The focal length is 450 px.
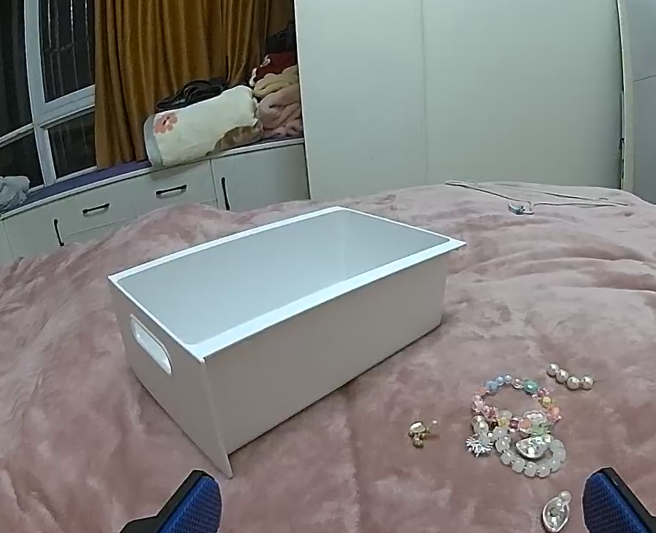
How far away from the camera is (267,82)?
1.715 metres

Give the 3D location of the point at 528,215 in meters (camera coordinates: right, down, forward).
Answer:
(0.339, -0.097, 0.715)

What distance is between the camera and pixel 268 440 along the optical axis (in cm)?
32.4

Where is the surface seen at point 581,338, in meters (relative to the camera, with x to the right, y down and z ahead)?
(0.260, 0.067, 0.405)

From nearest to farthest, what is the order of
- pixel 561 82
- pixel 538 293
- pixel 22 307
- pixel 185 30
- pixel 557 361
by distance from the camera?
pixel 557 361 → pixel 538 293 → pixel 22 307 → pixel 561 82 → pixel 185 30

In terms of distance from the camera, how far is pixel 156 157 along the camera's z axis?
1627mm

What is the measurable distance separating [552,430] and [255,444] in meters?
0.236

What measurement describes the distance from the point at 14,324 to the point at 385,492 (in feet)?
2.121

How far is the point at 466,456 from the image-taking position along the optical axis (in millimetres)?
296

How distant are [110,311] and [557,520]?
0.480 meters

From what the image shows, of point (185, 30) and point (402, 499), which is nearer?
point (402, 499)

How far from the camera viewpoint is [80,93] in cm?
206.0

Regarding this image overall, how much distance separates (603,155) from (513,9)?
67.4 centimetres

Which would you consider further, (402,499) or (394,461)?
(394,461)

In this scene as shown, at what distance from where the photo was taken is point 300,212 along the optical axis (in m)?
0.876

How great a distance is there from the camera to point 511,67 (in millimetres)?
1359

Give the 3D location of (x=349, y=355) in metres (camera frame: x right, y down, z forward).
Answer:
(0.017, 0.074, 0.370)

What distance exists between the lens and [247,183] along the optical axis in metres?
1.743

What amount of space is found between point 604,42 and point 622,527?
1849 mm

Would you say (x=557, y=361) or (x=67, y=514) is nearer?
(x=67, y=514)

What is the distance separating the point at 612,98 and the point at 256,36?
5.154ft

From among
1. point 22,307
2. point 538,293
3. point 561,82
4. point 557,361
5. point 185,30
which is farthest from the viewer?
point 185,30

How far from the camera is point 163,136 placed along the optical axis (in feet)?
5.289
